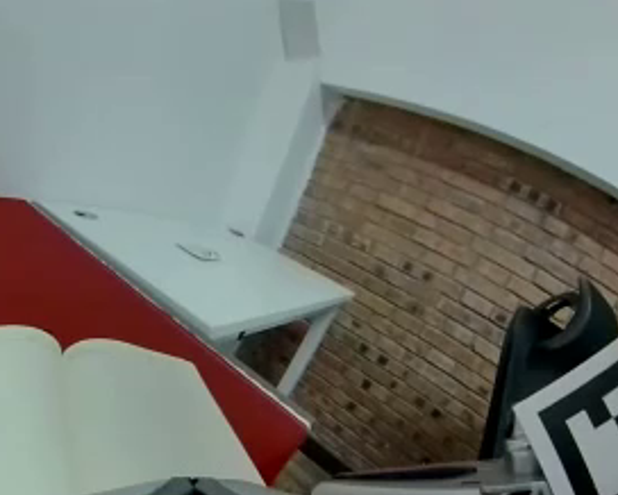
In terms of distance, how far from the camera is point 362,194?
1363mm

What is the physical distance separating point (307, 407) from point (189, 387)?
3.971ft

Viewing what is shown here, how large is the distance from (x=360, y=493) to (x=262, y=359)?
1.394 meters

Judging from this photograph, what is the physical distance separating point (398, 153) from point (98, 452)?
1.339m

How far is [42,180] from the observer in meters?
0.622

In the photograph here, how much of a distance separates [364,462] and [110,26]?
5.352 ft

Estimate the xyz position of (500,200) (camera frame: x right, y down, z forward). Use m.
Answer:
(0.643, -0.167, 1.181)

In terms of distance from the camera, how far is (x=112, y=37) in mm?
664

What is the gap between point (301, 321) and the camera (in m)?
1.431

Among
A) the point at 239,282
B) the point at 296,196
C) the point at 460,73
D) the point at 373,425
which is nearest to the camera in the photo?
the point at 239,282

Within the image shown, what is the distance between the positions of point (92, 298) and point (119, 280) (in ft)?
0.291

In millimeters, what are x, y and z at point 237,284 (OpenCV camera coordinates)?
(-139, 73, 672)

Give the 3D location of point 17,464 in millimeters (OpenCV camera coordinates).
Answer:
(-145, 111, 110)

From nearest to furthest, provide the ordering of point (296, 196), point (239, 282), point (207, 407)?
point (207, 407)
point (239, 282)
point (296, 196)

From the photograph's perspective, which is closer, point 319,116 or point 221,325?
point 221,325

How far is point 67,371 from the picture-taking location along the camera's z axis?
0.688 feet

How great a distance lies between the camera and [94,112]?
69.0 cm

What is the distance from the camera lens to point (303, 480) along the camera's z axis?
127.6cm

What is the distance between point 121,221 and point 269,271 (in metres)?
0.402

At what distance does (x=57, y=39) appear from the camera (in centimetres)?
55.3

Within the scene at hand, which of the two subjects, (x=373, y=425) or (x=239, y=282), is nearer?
(x=239, y=282)

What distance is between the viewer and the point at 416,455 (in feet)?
3.871

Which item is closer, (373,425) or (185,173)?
(185,173)
